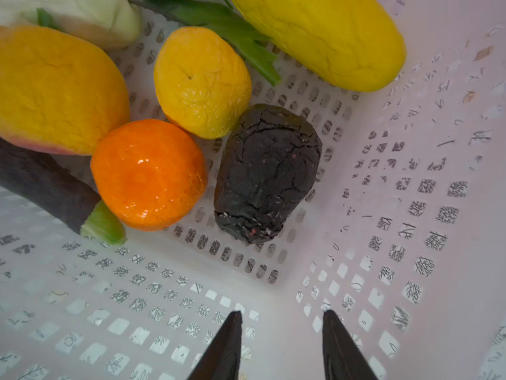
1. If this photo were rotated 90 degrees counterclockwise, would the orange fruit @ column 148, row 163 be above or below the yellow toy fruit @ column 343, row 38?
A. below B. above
A
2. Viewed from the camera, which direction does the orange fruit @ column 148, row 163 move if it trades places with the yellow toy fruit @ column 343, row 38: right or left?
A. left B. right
B
